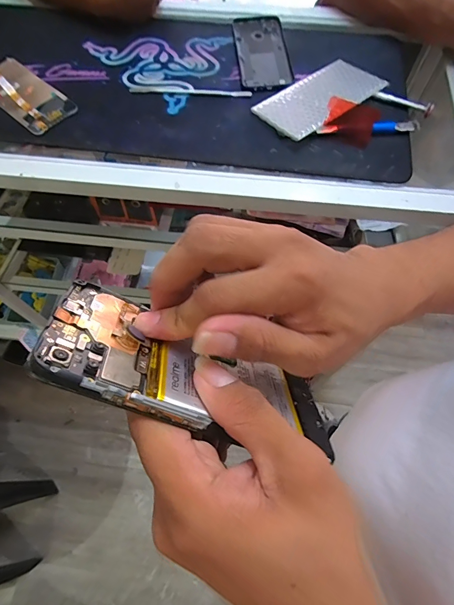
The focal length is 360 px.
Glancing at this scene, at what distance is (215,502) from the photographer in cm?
13.6

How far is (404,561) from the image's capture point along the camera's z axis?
0.212 metres

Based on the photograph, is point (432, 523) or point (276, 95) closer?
point (432, 523)

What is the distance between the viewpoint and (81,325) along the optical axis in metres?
0.168

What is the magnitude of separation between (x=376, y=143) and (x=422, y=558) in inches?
17.08

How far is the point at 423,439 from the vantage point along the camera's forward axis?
0.262 meters

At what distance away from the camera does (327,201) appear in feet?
1.379

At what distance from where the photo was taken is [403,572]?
210 millimetres

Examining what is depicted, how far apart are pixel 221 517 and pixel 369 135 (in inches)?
18.47

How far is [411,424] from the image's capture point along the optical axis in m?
0.289

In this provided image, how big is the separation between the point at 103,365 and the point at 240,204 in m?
0.324

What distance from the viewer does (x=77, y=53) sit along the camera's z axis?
52.0cm

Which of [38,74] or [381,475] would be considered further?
[38,74]

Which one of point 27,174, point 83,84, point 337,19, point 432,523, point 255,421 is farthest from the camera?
point 337,19

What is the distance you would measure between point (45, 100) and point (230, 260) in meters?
0.460

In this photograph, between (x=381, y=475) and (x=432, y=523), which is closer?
(x=432, y=523)

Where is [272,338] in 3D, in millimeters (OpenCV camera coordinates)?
(22, 18, 174)

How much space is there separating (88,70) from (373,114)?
1.300ft

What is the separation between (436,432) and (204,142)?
0.400m

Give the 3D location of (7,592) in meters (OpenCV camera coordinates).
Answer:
(-0.685, 0.906, 1.113)

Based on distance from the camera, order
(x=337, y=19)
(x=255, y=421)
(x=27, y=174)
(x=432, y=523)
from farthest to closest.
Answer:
(x=337, y=19) > (x=27, y=174) > (x=432, y=523) > (x=255, y=421)

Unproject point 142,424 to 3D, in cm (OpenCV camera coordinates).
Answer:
(-3.7, 5.3, 15.5)

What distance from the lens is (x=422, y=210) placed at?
414mm
